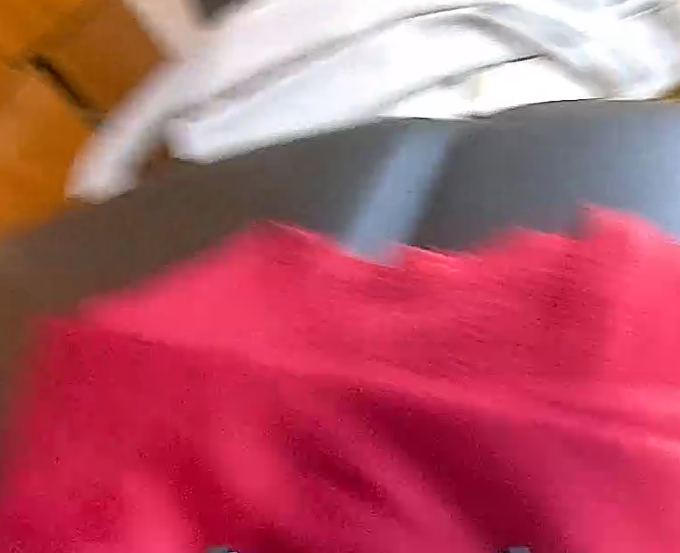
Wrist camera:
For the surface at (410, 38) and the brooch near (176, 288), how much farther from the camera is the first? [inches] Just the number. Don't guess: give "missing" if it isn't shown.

missing

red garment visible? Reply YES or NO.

YES

